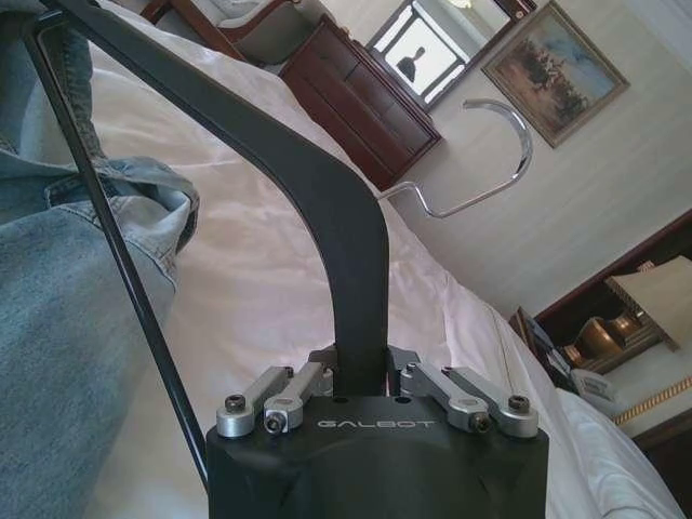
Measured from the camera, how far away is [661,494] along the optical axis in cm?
129.1

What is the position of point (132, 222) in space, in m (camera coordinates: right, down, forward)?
(-0.165, -0.031, 0.334)

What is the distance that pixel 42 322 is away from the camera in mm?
259

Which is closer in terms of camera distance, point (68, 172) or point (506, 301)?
point (68, 172)

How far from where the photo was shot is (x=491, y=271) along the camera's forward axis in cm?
358.5

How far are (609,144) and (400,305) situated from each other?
298.7cm

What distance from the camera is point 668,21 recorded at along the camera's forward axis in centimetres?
282.2

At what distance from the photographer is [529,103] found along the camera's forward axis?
315.7 cm

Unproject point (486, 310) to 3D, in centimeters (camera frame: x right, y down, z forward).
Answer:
(47.6, 16.1, 138.3)

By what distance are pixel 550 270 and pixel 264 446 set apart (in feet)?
12.376

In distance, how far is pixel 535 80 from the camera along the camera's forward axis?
310.5 centimetres

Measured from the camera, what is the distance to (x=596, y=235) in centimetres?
329.1

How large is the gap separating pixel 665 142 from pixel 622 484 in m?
2.806

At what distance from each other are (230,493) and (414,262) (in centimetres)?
127.4

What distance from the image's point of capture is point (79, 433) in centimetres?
25.3

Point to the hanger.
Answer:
[324,205]

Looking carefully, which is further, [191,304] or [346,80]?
[346,80]
